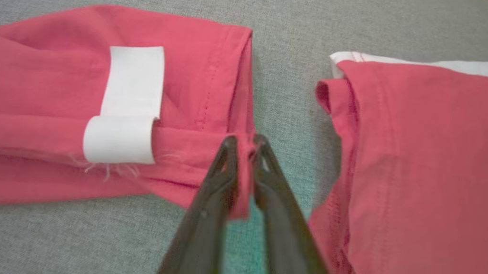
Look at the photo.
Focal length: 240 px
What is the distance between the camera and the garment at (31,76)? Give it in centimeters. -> 11.5
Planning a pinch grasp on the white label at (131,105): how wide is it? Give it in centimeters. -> 2.8
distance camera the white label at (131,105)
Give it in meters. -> 0.108
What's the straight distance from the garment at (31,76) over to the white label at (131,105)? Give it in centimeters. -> 5.7
